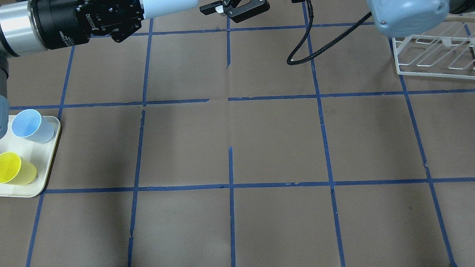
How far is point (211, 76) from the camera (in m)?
0.916
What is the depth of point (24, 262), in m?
0.740
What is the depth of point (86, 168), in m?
0.825
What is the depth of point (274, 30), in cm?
97.3
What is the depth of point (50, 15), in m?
0.435
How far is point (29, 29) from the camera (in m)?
0.437
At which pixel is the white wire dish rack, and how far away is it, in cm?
(440, 55), 85.2 cm
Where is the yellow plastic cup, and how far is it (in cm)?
(6, 167), 79.6 cm
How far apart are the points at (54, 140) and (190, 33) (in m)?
0.496
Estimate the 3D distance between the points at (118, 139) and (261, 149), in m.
0.387
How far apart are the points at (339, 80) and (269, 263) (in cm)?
51.3
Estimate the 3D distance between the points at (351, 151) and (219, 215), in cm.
37.0
